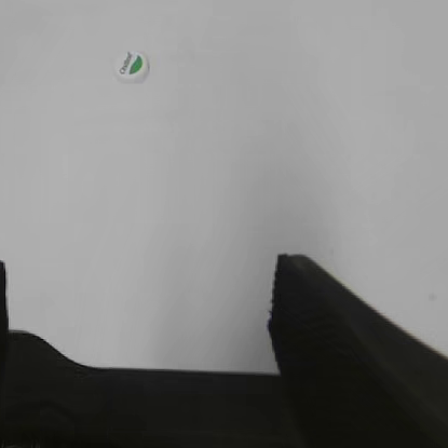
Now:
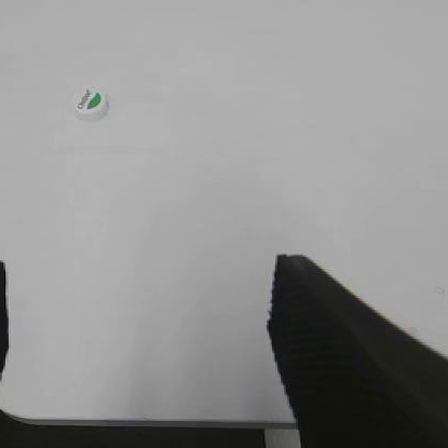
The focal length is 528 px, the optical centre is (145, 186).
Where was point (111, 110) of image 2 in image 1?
[152, 74]
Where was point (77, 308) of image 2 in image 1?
[126, 274]
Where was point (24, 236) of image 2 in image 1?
[76, 205]
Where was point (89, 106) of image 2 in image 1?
[130, 71]
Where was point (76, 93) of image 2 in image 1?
[117, 57]
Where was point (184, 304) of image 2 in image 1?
[221, 273]
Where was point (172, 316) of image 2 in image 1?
[211, 283]
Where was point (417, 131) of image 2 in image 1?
out of view
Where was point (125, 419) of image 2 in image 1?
[171, 371]
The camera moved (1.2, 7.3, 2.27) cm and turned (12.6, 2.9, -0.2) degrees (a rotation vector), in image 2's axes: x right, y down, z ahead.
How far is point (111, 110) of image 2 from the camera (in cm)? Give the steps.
Match in image 1: (152, 74)
Lens distortion: small
Without the rotation = (152, 74) rotated by (-12.6, -2.9, 0.2) degrees = (125, 192)
Parallax in y = 192 - 110 = 82 px
Pixels from centre = 192 - 186 = 6 px
Depth = (focal length * move down - pixels from centre * move ahead) / parallax = (528 * 7.3 - 6 * 2.27) / 82 = (3854.4 - 13.62) / 82 = 3840.78 / 82 = 46.8 cm
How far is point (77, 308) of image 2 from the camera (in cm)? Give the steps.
Match in image 1: (126, 274)
Lens distortion: small
Without the rotation = (126, 274) rotated by (-12.6, -2.9, 0.2) degrees = (96, 400)
Parallax in y = 400 - 308 = 92 px
Pixels from centre = 400 - 186 = 214 px
Depth = (focal length * move down - pixels from centre * move ahead) / parallax = (528 * 7.3 - 214 * 2.27) / 92 = (3854.4 - 485.78) / 92 = 3368.62 / 92 = 36.6 cm
